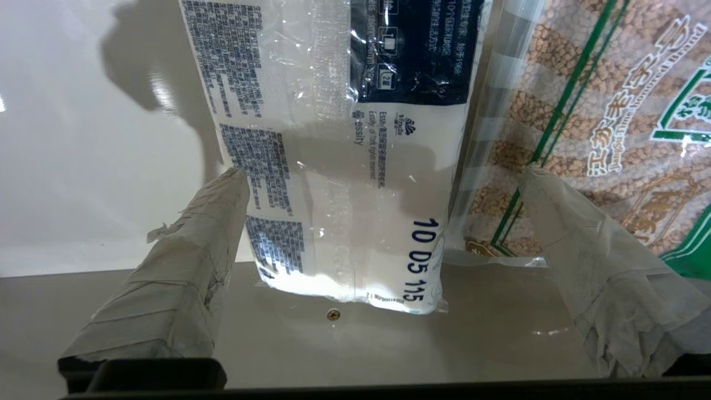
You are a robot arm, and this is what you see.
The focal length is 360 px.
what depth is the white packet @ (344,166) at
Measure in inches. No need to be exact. Its depth is about 5 in.
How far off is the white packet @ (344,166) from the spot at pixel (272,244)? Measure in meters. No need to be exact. Roughly 0.06 m in a straight line.
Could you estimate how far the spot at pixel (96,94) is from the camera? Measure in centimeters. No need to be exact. It's about 15 cm away.
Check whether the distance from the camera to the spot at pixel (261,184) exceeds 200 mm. no
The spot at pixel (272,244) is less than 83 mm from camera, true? no
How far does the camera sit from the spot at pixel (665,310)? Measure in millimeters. Around 66 mm.
